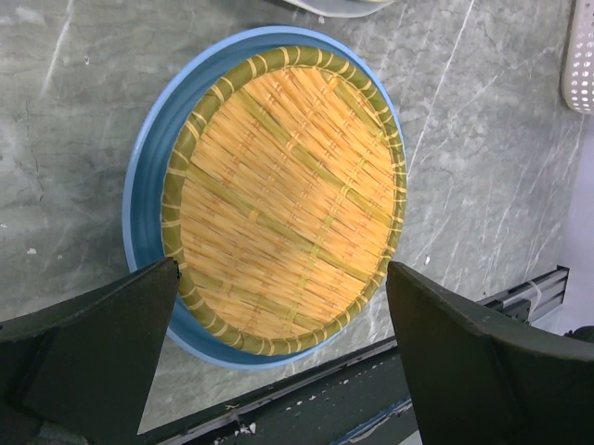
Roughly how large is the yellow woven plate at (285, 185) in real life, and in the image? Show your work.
Actual size ≈ 16.9 cm
Edge pixels: (283, 47), (283, 353)
Apparent size = 353 − 47 = 306 px
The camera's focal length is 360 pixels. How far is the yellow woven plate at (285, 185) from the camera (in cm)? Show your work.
Depth = focal length × actual size / apparent size = 360 × 16.9 / 306 = 19.9 cm
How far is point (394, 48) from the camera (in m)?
0.276
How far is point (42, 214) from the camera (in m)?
0.161
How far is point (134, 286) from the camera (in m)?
0.111
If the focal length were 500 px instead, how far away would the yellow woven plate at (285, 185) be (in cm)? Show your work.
Depth = focal length × actual size / apparent size = 500 × 16.9 / 306 = 27.6 cm
